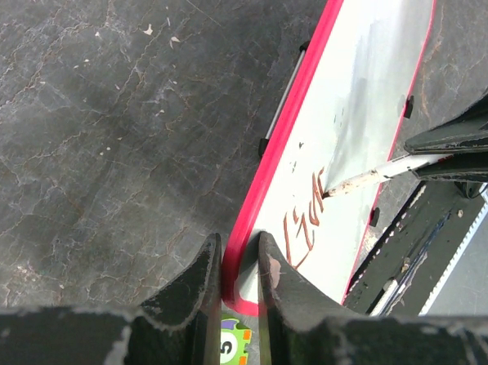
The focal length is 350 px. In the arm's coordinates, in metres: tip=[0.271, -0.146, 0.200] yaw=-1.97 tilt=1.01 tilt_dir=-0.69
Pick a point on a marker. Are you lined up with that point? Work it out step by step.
Marker: pixel (409, 162)
Going straight down, the gripper lands at: (154, 230)
Gap right in the picture ≈ 0.101 m
Gap up in the picture ≈ 0.039 m
Picture right, in the arm's axes = (cos(yaw), sin(yaw)) = (cos(-1.97), sin(-1.97)) = (-0.389, -0.921)
Picture up, in the arm's axes = (-sin(yaw), cos(yaw)) = (0.921, -0.389)
Move = gap right × picture right + gap up × picture up = 0.101 × (-0.389, -0.921) + 0.039 × (0.921, -0.389) = (-0.003, -0.108) m
Goal = tip + move = (0.271, -0.146) + (-0.003, -0.108) = (0.268, -0.254) m
Distance to move = √((-0.003)² + (-0.108)²) = 0.108 m
Lined up (within 0.02 m)? 0.108 ≥ 0.02, so no
